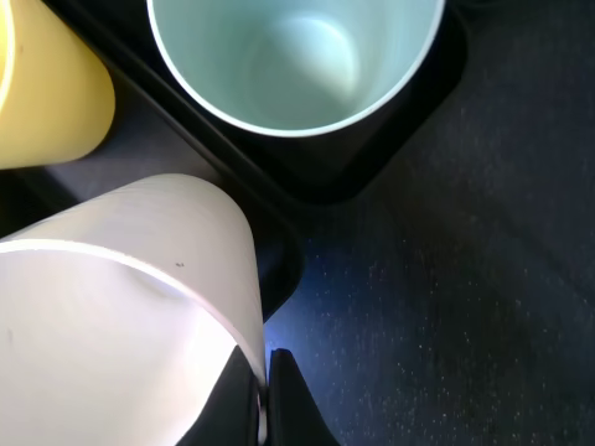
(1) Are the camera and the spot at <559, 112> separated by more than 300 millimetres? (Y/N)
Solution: N
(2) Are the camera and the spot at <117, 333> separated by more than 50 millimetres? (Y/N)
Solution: Y
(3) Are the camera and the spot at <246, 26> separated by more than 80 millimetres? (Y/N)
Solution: Y
